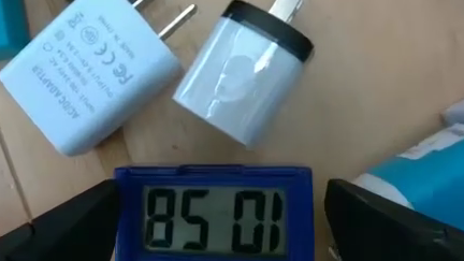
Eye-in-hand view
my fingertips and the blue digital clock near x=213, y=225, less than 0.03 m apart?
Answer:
Yes
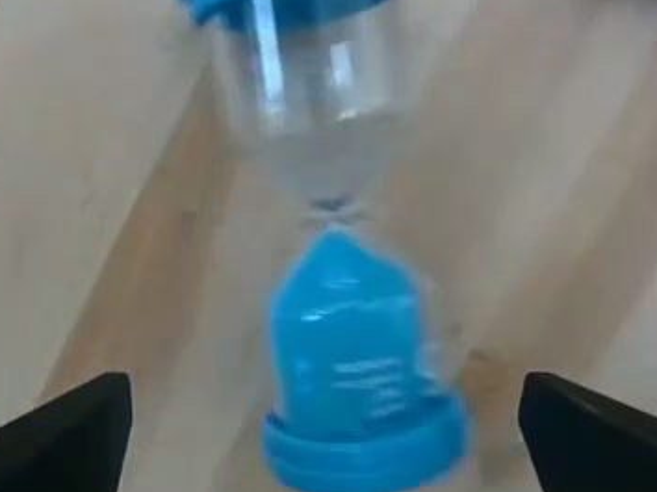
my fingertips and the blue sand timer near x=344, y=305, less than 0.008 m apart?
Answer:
No
